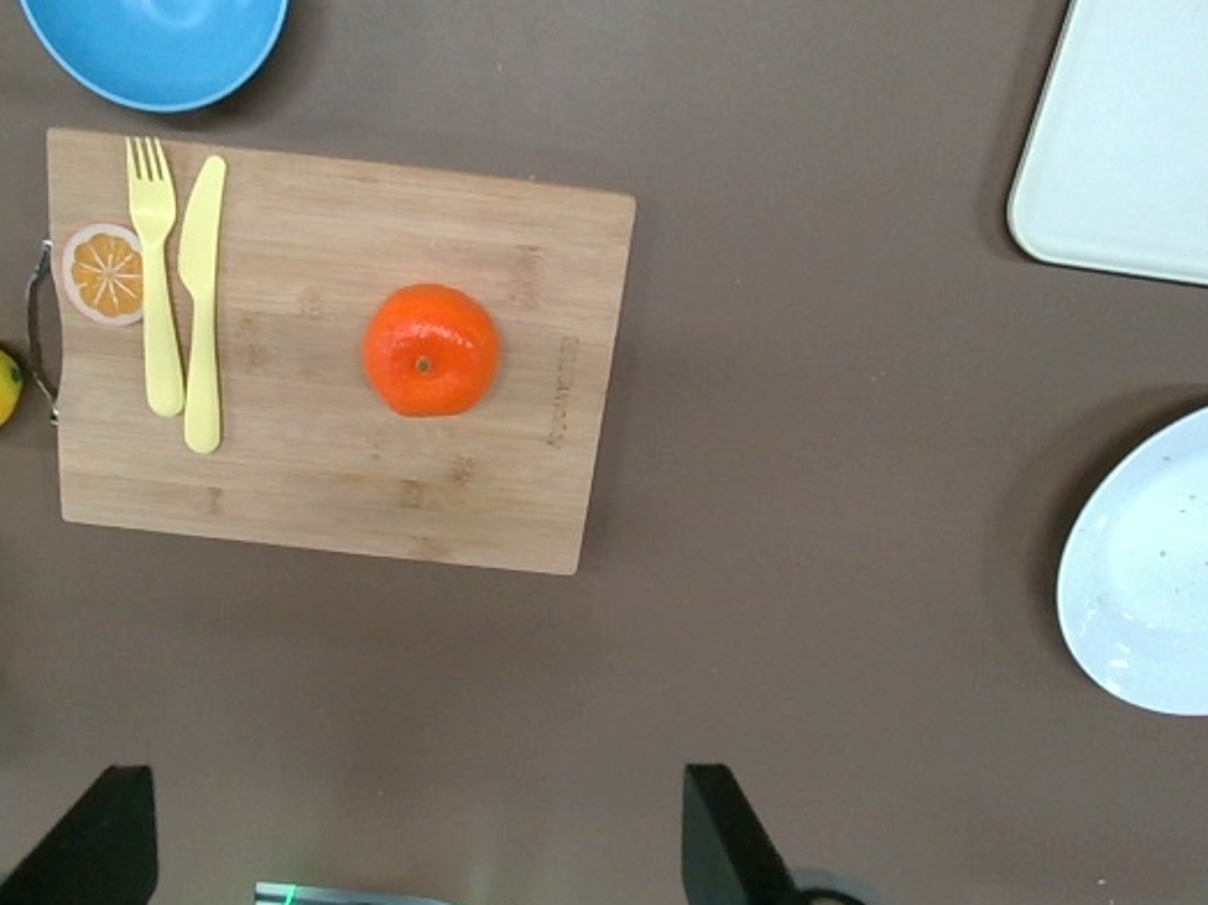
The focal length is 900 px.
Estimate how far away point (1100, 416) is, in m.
0.555
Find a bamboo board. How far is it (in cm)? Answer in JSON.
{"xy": [315, 469], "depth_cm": 55.9}
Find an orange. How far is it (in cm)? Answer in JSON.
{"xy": [433, 345], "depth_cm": 47.4}
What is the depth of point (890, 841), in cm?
65.8
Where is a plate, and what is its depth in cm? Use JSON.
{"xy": [1135, 562], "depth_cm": 58.1}
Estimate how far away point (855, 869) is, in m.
0.666
